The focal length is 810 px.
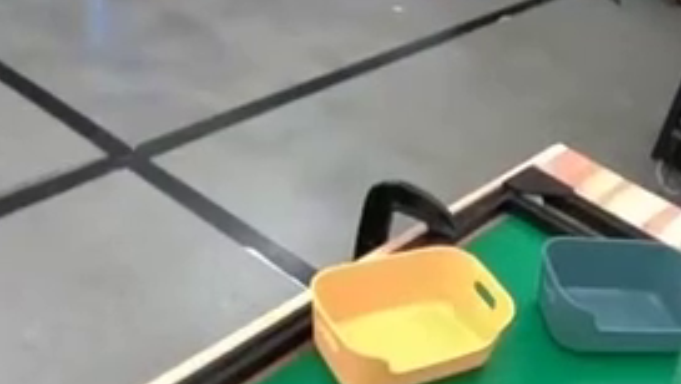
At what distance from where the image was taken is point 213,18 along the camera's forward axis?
3494 mm

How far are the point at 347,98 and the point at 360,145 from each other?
1.120 feet

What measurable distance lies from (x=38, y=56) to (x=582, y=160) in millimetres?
2457

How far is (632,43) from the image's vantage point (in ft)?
13.205

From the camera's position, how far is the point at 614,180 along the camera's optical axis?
0.980 m

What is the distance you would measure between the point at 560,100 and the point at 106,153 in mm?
1811

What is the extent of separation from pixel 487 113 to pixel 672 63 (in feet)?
4.363

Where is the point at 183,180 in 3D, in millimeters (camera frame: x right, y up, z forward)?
(-452, 26, 2504)

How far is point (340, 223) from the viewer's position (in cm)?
243.6

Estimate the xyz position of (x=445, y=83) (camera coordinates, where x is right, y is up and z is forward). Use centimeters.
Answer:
(43.6, 43.6, 333.5)

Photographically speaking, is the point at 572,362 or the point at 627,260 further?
the point at 627,260

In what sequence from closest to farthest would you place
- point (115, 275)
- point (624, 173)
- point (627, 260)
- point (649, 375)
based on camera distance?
1. point (649, 375)
2. point (627, 260)
3. point (115, 275)
4. point (624, 173)

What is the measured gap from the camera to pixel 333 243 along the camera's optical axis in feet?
7.696

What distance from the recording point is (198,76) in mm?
3068

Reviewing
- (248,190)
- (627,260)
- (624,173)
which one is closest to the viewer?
(627,260)

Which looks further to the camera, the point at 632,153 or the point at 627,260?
the point at 632,153

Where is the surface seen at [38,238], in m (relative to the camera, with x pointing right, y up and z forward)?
(-0.760, -0.126, 2.198)

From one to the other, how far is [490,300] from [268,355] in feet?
0.638

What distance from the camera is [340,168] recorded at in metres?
2.683

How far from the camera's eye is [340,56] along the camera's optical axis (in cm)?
339.0

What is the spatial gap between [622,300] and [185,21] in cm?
293.6

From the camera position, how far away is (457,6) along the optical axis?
4040 mm

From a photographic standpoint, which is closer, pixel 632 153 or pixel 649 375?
pixel 649 375
